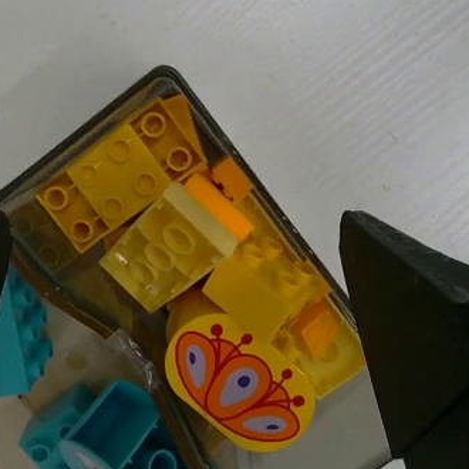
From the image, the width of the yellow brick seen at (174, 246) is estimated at 1.7 in.
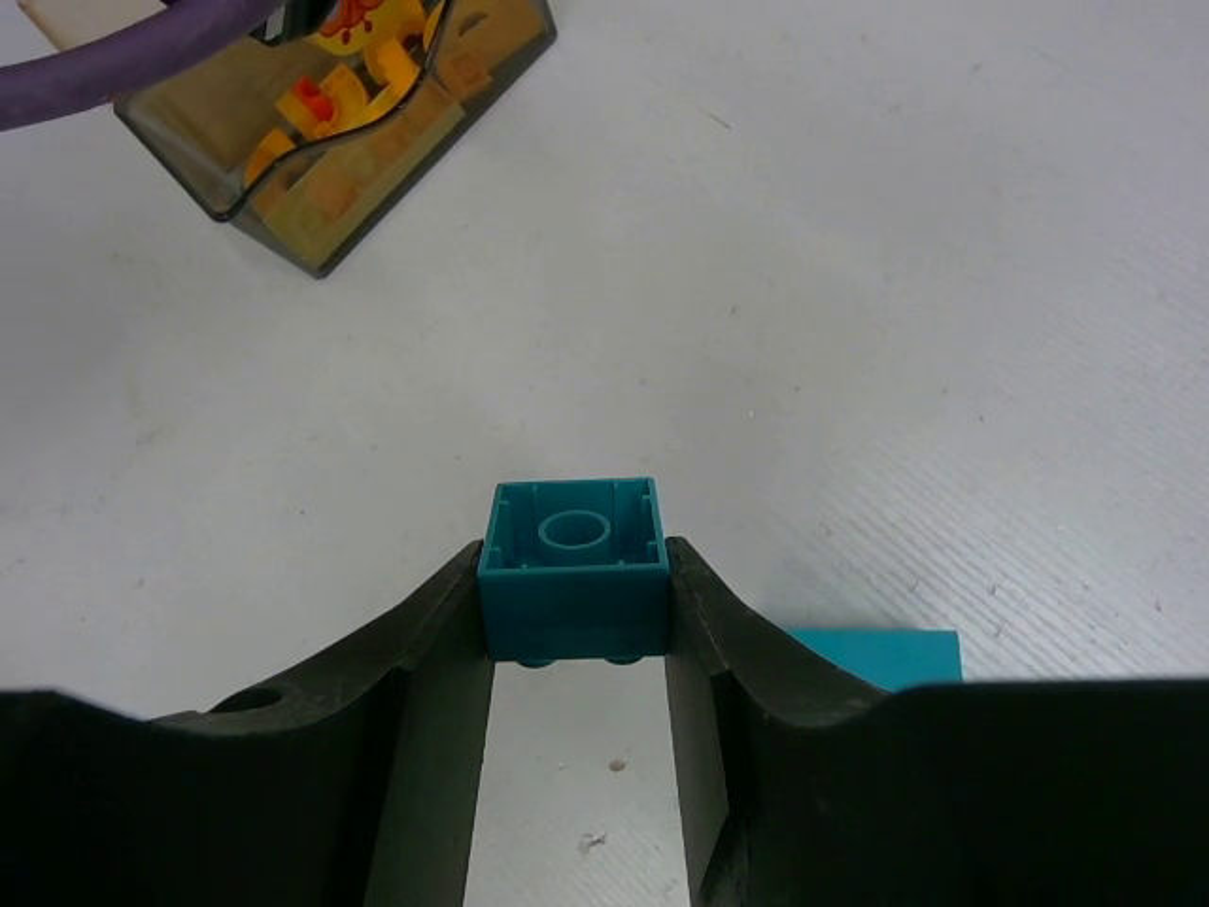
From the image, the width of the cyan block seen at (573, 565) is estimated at 1.2 in.
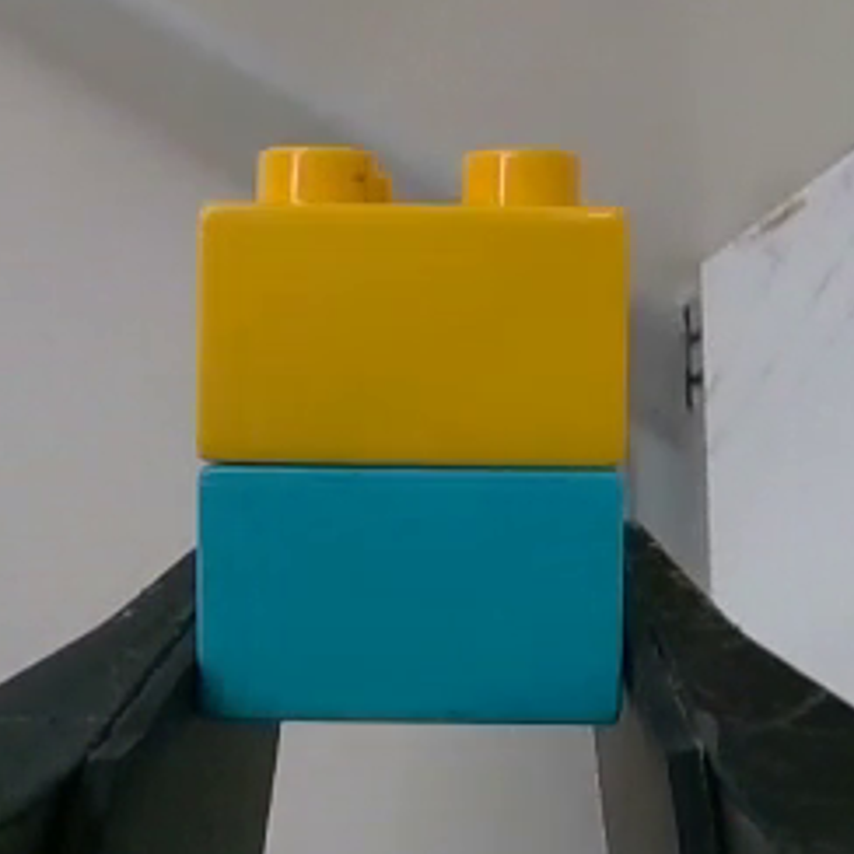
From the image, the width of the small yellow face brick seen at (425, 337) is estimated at 0.8 in.
